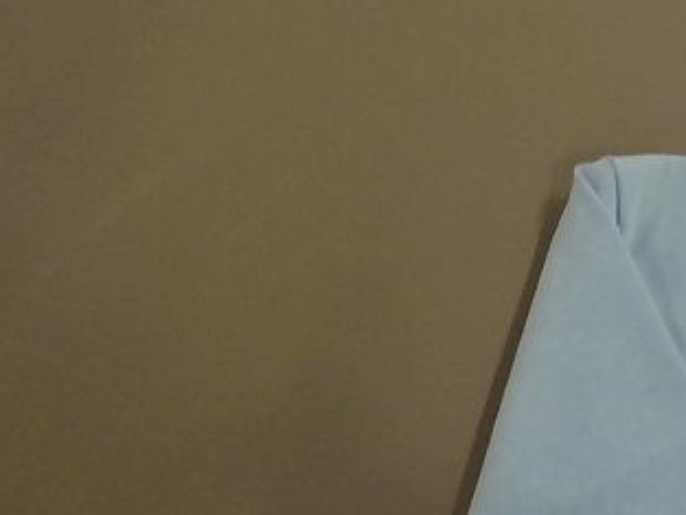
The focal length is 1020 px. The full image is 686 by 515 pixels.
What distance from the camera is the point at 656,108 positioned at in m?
0.33

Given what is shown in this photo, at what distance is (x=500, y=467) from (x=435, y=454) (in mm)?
17

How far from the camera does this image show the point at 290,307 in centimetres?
27.9

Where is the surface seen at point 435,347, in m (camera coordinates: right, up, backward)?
(0.025, -0.025, -0.279)

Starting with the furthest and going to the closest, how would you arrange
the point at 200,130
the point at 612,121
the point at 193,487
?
the point at 612,121 > the point at 200,130 > the point at 193,487

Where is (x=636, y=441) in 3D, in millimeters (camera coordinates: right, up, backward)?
(79, -50, -271)

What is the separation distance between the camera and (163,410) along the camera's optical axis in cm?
26.2

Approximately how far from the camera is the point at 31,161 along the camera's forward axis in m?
0.29

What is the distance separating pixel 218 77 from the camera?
1.023ft

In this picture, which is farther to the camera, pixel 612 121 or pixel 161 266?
pixel 612 121

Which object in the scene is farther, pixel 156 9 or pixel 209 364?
pixel 156 9

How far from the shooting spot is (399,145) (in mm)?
308

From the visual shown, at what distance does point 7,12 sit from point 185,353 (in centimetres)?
12.3

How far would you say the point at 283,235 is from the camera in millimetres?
289

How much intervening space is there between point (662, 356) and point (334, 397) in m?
0.10

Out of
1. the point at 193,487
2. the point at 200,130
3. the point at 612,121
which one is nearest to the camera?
the point at 193,487

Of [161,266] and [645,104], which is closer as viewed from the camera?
[161,266]

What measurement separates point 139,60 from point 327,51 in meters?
0.06

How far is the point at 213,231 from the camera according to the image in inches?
11.32

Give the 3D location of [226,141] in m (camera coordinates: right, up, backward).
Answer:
(-0.034, 0.034, -0.302)

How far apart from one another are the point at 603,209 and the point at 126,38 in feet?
0.51

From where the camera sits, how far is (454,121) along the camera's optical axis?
31.5 cm

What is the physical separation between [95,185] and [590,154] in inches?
5.84
